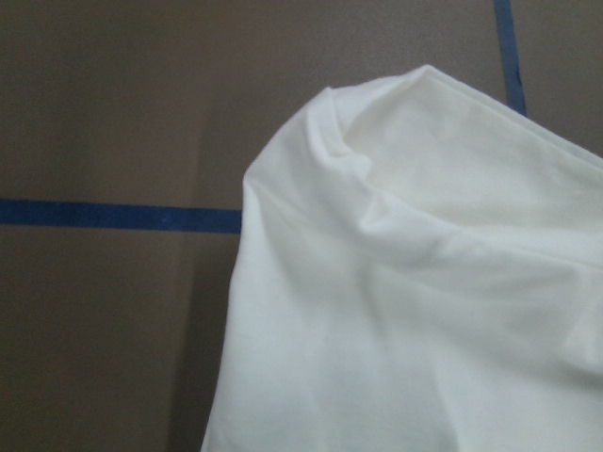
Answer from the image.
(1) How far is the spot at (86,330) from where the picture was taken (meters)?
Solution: 0.160 m
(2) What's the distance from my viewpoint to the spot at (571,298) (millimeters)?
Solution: 182 mm
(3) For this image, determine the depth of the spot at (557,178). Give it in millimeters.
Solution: 199 mm
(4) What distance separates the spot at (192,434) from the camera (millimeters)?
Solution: 158 mm
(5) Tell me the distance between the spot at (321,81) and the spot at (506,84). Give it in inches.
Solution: 3.6 in
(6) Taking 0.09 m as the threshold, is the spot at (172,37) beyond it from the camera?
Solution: yes
